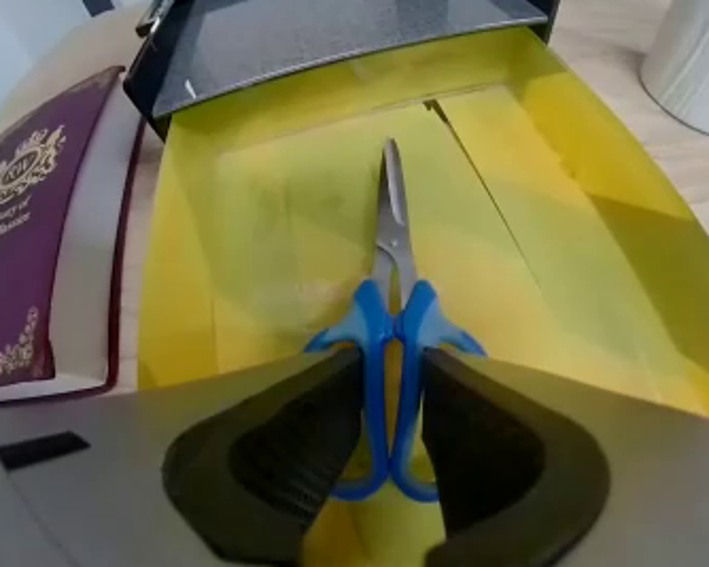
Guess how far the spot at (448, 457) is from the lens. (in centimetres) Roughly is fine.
10cm
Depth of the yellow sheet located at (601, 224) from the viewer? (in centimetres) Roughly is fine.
13cm
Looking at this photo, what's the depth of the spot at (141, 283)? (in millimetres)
165mm
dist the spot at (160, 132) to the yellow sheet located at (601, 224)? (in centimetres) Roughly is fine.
21cm
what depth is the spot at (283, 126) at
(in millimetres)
166mm
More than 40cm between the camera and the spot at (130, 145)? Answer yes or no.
no
